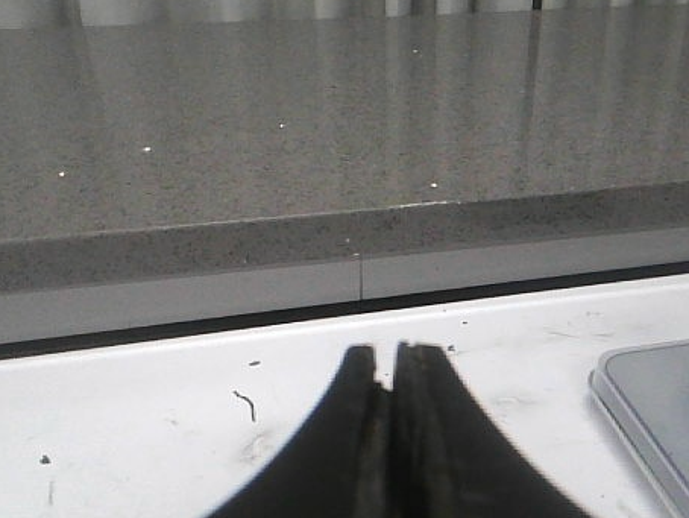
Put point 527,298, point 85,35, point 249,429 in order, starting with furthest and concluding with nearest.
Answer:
point 85,35 → point 527,298 → point 249,429

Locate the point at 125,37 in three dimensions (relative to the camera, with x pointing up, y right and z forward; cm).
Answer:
(29.9, -29.4, 102.2)

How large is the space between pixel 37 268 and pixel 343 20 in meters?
0.696

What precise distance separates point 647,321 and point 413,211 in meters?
0.208

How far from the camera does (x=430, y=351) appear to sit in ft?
0.387

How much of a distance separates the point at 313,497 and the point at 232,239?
19.04 inches

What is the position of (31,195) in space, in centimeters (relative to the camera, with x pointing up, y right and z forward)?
(5.0, -24.0, 59.4)

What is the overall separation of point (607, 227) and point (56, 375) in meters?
0.436

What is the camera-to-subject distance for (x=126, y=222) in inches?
21.62

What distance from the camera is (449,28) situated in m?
1.052

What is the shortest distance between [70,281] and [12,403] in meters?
0.089

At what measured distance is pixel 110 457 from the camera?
0.483 meters

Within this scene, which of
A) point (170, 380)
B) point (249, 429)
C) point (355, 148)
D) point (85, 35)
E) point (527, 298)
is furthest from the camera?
point (85, 35)

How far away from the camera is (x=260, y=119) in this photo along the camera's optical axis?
731mm

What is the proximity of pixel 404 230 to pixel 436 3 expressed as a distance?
2.294 feet

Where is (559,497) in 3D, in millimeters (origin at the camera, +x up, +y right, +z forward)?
(-24, 22, 76)

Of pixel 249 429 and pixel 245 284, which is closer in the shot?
pixel 249 429

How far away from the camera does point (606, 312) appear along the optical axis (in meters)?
0.595

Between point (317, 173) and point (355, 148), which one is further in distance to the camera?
point (355, 148)

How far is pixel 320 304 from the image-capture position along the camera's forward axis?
60.0 centimetres

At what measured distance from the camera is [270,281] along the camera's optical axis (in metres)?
0.580

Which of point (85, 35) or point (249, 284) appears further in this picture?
point (85, 35)

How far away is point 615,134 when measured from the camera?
67.4cm
